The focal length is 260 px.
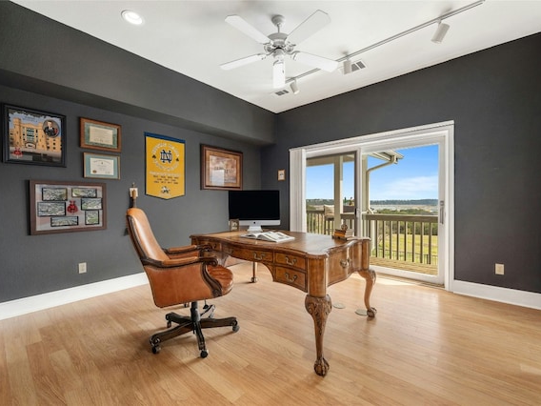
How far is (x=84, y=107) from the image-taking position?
3.03 metres

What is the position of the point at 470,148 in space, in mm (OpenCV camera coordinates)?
(2330, -637, 2921)

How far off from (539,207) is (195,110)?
4.13 metres

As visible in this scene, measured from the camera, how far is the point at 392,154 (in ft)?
15.1

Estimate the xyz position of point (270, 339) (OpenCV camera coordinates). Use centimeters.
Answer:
(1, 110, 208)

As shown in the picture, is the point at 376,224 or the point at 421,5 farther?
the point at 376,224

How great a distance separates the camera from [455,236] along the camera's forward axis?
304 cm

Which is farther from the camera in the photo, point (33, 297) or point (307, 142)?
point (307, 142)

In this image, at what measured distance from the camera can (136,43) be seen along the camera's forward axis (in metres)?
2.78

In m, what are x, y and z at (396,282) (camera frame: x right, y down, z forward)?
(1.71, 1.08, 3.44)

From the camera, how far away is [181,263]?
1.91 meters

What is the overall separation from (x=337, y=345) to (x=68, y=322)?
2.43 m

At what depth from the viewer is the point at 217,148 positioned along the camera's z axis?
4401 mm

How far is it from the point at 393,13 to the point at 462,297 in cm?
302

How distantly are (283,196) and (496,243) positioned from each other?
3082 mm

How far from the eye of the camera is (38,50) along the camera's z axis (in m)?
2.38

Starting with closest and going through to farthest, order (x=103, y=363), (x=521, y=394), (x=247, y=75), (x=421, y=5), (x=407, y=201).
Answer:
(x=521, y=394)
(x=103, y=363)
(x=421, y=5)
(x=247, y=75)
(x=407, y=201)

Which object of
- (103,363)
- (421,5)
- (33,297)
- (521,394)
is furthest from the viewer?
(33,297)

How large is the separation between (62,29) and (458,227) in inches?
183

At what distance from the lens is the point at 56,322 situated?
8.02ft

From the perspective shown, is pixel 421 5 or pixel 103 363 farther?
pixel 421 5

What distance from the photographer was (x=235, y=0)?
215 cm

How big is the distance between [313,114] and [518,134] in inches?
105
